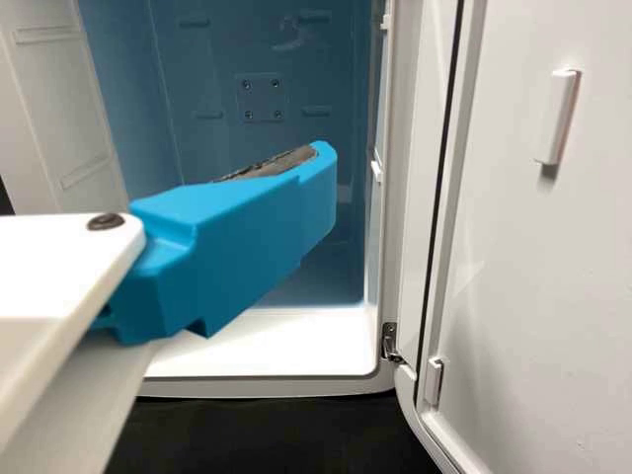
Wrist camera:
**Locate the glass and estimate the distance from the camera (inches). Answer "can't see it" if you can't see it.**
can't see it

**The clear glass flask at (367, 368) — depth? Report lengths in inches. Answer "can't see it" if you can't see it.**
can't see it

